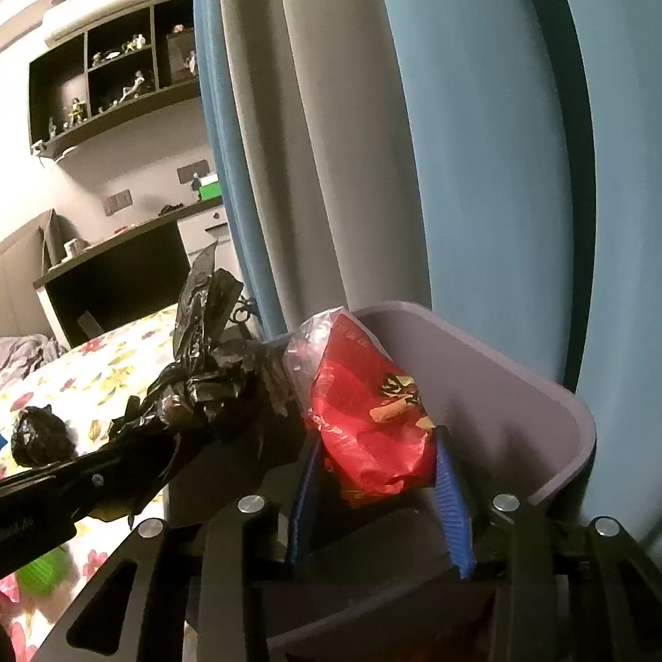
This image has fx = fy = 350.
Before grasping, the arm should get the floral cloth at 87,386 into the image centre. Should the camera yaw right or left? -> left
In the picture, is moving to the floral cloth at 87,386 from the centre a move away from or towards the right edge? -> away from
